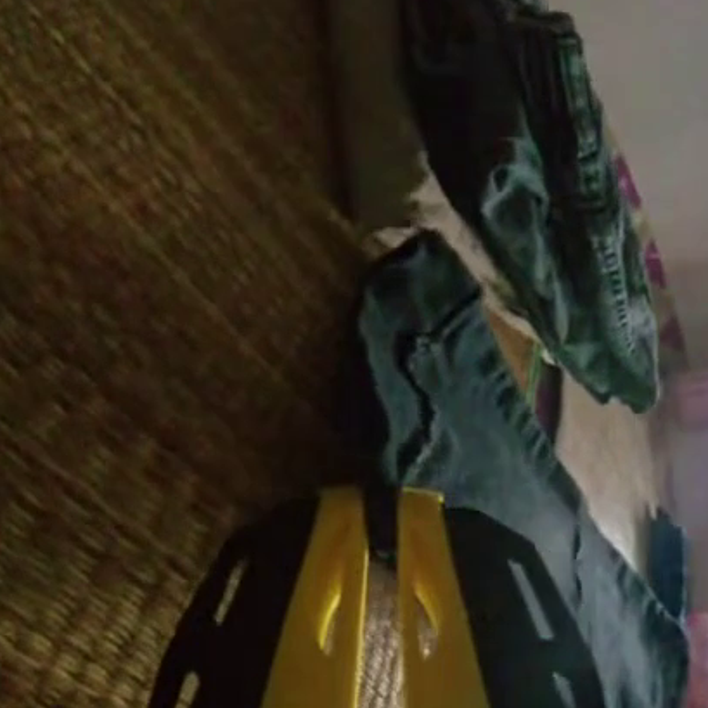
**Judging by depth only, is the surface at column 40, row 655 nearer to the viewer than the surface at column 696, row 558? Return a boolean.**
true

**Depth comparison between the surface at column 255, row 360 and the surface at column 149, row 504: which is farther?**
the surface at column 255, row 360

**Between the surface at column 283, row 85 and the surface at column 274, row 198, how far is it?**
10 centimeters

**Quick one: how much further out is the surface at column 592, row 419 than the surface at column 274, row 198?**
54 centimeters

